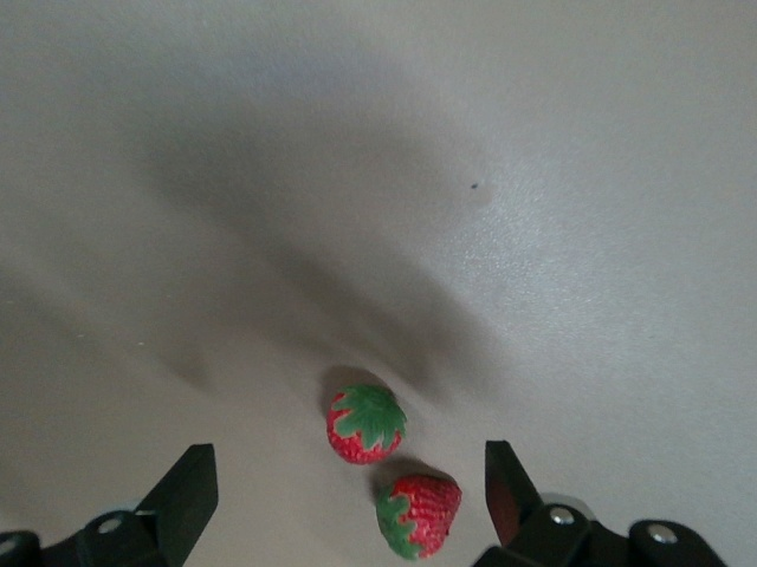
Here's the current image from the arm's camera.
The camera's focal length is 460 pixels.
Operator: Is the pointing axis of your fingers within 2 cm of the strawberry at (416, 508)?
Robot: No.
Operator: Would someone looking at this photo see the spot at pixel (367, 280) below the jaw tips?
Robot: No.
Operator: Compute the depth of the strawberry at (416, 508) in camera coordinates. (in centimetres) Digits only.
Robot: 18
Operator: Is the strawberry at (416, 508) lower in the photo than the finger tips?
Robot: Yes.
